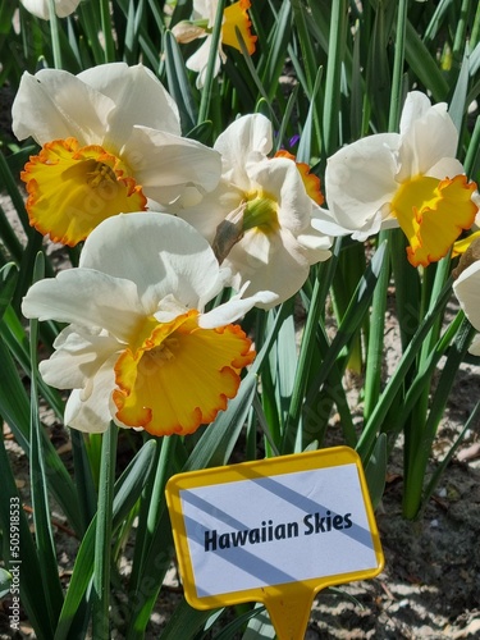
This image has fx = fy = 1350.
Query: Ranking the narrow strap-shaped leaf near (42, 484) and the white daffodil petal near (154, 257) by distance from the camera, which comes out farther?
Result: The narrow strap-shaped leaf.
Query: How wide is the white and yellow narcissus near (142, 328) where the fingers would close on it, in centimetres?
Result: 9.2 cm.
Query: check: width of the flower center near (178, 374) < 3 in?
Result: Yep.
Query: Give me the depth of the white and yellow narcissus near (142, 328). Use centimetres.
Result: 51.5 cm.
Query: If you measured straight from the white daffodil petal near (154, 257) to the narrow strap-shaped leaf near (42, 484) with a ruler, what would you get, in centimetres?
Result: 16.1 cm.
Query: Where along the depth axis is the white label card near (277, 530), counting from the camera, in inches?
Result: 21.8 in.
